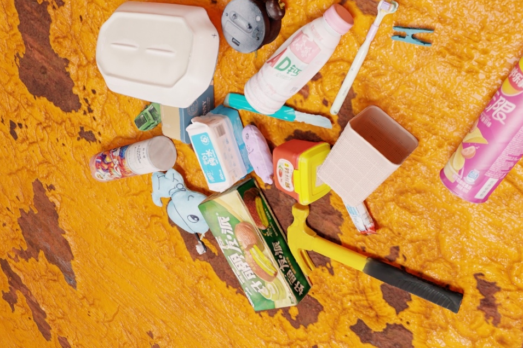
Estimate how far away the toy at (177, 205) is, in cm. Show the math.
Edges: (151, 178), (208, 227)
Actual size across the line of sight ≈ 15.3 cm
Apparent size = √((208 − 151)² + (227 − 178)²) = 75 px
Focal length ≈ 500 px
Distance from the camera = focal length × actual size / apparent size = 500 × 15.3 / 75 = 102.0 cm
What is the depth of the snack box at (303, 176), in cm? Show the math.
Edges: (301, 140), (301, 204)
Actual size across the line of sight ≈ 10.3 cm
Apparent size = 204 − 140 = 64 px
Distance from the camera = focal length × actual size / apparent size = 500 × 10.3 / 64 = 80.5 cm
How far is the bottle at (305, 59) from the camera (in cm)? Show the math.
Edges: (251, 106), (347, 10)
Actual size across the line of sight ≈ 20.0 cm
Apparent size = √((347 − 251)² + (106 − 10)²) = 136 px
Distance from the camera = focal length × actual size / apparent size = 500 × 20.0 / 136 = 73.5 cm
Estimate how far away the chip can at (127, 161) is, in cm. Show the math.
Edges: (89, 167), (176, 150)
Actual size across the line of sight ≈ 18.5 cm
Apparent size = √((176 − 89)² + (167 − 150)²) = 89 px
Distance from the camera = focal length × actual size / apparent size = 500 × 18.5 / 89 = 103.9 cm
